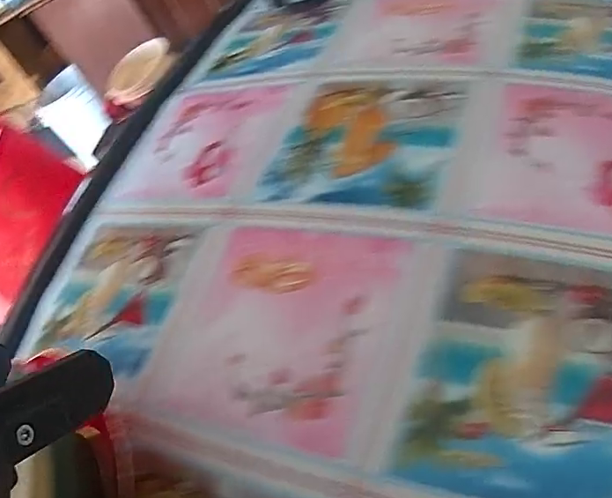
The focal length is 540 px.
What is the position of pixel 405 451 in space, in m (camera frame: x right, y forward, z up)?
(0.043, 0.224, -0.089)

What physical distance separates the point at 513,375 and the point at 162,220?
267mm

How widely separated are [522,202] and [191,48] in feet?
1.342

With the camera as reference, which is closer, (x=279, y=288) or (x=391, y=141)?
(x=279, y=288)

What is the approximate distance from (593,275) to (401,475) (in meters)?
0.137

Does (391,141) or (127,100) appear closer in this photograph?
(391,141)

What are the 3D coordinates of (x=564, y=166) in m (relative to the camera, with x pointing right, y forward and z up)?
(0.146, 0.289, 0.055)

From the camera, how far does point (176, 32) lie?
1448 millimetres

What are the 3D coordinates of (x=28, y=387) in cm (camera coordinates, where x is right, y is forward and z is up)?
(-6.1, 10.4, -2.6)

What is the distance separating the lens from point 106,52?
1524 millimetres

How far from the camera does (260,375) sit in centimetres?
27.8

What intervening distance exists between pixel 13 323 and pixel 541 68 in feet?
1.452

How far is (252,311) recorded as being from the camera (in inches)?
12.01

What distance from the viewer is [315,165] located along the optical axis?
0.360m

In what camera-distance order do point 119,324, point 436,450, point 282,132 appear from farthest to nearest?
1. point 282,132
2. point 119,324
3. point 436,450

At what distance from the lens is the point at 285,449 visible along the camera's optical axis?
24.7 cm

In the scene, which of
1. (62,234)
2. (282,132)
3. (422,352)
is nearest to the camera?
(422,352)

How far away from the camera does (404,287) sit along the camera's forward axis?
277mm

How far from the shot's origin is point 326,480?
230 mm

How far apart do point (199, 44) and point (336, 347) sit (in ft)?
1.363

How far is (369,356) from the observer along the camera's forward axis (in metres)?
0.260

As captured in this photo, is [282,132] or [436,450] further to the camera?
[282,132]

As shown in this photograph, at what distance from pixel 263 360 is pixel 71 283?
0.647 ft
